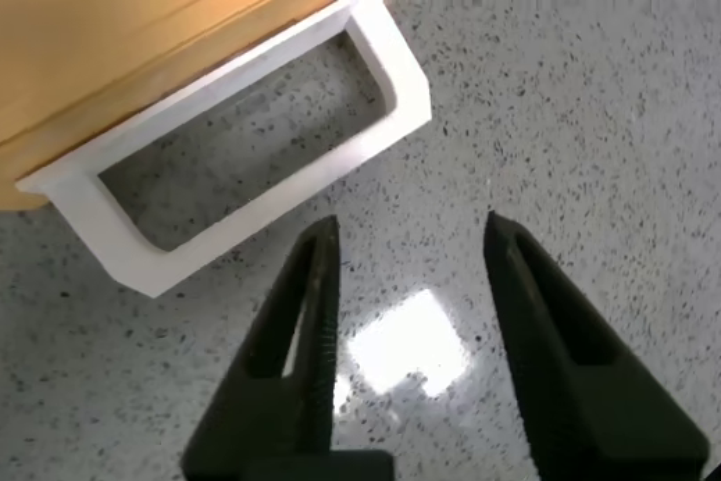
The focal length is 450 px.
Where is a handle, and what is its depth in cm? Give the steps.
Location: (147, 268)
Endpoints: (84, 241), (411, 54)
Size in pixels = √((411 − 84)² + (241 − 54)²) = 377 px
Actual size ≈ 14.4 cm
Depth = focal length × actual size ÷ size in pixels = 450 × 14.4 ÷ 377 = 17.2 cm
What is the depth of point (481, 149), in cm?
23.9
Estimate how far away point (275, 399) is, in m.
0.073
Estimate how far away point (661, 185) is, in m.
0.268
